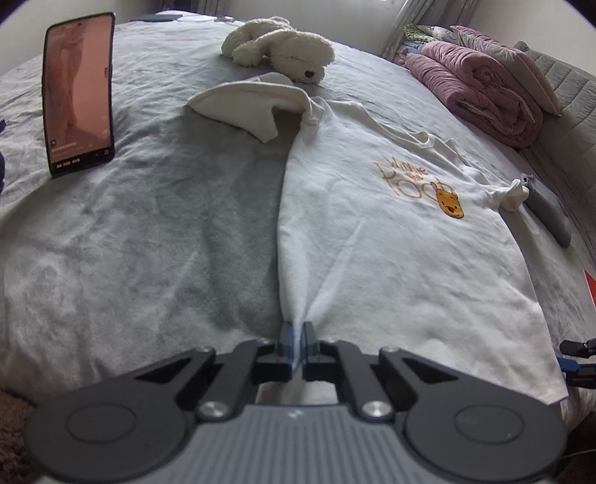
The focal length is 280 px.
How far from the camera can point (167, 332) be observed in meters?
0.15

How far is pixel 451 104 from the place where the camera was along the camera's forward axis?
799 millimetres

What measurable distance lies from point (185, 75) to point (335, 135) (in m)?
0.29

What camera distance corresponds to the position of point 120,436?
1.69 inches

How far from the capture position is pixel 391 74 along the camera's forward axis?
89.5 centimetres

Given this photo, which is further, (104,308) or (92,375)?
(104,308)

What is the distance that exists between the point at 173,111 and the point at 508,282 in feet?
1.54

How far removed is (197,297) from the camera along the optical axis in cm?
16.5

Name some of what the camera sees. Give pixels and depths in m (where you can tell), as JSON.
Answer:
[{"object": "rolled pink quilt", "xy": [484, 86], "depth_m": 0.733}, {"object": "white T-shirt", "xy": [392, 237], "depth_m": 0.246}, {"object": "phone", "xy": [79, 93]}, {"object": "grey bedsheet", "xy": [131, 224], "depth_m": 0.183}, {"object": "cream plush dog", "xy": [282, 47], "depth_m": 0.426}]

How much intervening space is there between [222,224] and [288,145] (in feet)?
0.48

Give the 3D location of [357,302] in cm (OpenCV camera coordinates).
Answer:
(4.4, 2.8, 19.2)

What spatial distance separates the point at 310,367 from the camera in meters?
0.10

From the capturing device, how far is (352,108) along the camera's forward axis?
40.8cm

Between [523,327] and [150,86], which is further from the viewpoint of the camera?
[150,86]

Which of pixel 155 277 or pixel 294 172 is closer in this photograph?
pixel 155 277

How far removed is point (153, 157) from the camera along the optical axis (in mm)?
230

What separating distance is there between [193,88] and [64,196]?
0.27 meters

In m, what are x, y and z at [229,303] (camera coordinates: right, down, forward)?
(-0.041, 0.025, 0.168)
